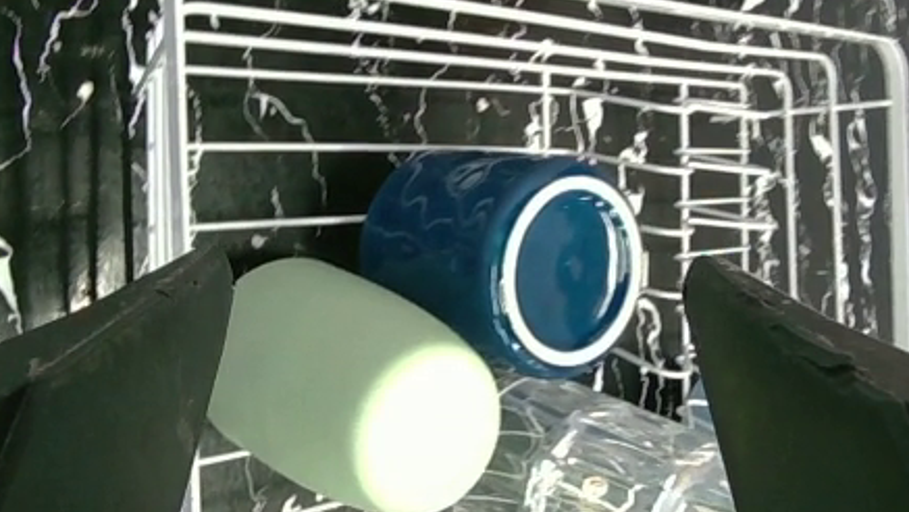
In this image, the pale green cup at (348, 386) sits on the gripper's left.
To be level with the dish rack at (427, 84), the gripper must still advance 8.0 inches.
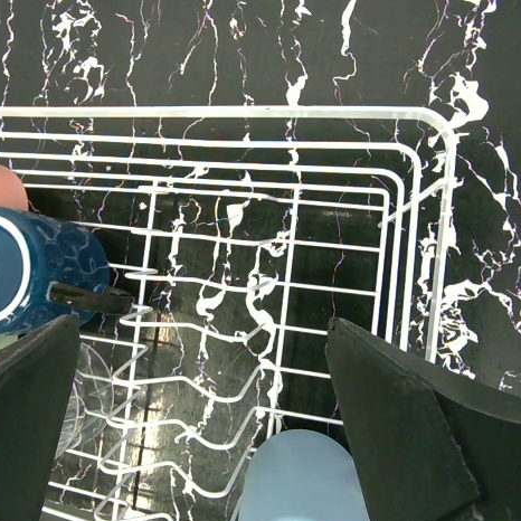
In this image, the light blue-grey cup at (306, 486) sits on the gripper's right.
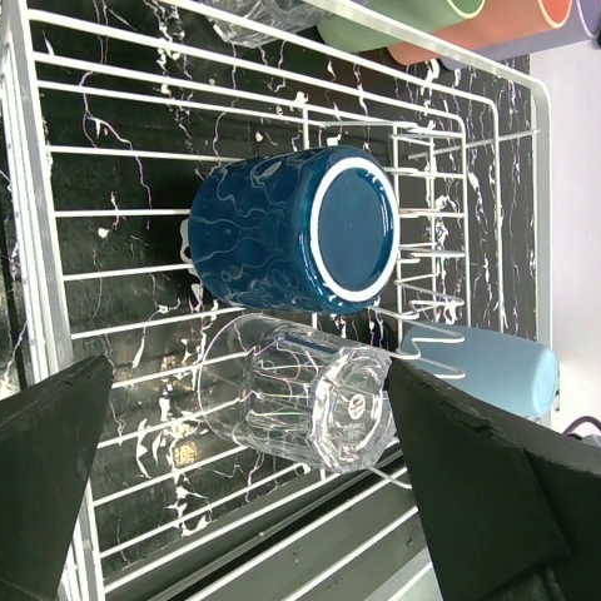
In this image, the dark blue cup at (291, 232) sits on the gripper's right.
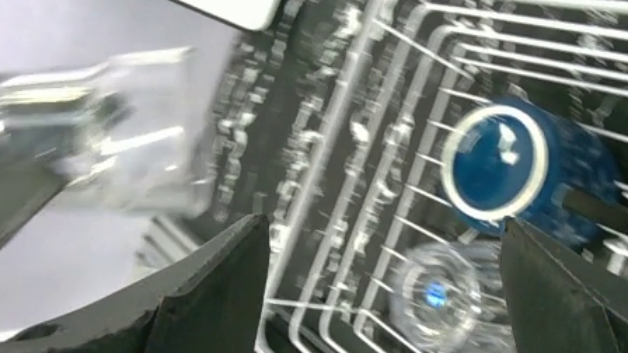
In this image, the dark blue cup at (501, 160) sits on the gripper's right.
